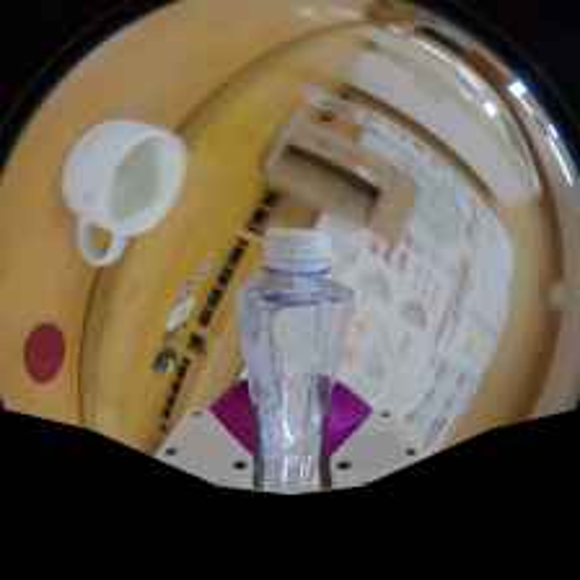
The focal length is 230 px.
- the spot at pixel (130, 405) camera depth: 34.6 centimeters
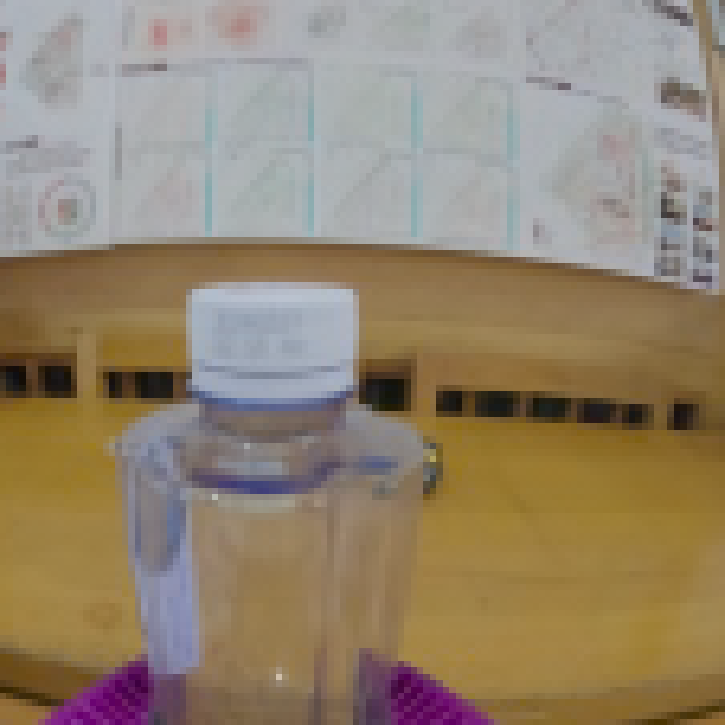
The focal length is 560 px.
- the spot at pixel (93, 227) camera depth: 64.8 centimeters
